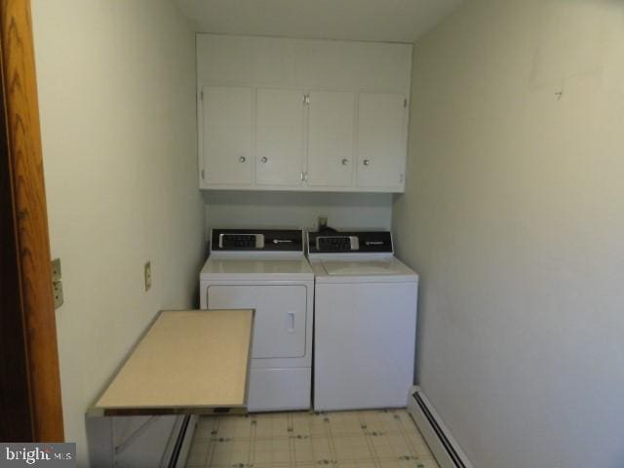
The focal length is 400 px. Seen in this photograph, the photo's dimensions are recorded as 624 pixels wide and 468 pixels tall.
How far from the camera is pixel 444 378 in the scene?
7.23 feet

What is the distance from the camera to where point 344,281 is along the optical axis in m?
2.41

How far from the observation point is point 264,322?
238 cm

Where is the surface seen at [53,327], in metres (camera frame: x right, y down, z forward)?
(-0.57, 0.20, 0.87)

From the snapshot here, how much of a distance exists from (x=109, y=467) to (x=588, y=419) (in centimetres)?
148

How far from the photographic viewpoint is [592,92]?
1.21m

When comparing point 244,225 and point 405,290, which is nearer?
point 405,290

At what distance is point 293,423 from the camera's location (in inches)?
95.7

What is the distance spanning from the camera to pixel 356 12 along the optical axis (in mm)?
2172

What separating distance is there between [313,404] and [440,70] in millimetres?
2162

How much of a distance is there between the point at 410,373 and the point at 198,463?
1357 millimetres

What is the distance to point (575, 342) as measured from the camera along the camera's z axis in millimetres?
1270

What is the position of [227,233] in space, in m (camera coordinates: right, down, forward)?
(-0.61, 0.00, 2.87)

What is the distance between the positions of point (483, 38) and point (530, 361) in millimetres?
1409

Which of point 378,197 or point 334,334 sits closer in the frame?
point 334,334

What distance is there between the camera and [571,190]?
1283mm

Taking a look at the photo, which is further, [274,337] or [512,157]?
[274,337]

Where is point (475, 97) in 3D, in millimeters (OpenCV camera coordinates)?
(773, -644, 1880)

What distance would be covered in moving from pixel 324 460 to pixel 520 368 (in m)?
1.18

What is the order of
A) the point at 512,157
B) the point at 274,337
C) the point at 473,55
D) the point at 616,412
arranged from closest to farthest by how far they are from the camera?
the point at 616,412
the point at 512,157
the point at 473,55
the point at 274,337

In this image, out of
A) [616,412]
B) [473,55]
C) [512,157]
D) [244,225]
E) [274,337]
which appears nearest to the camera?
[616,412]

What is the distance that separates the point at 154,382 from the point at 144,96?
3.55 feet

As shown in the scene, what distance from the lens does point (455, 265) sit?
2070 mm
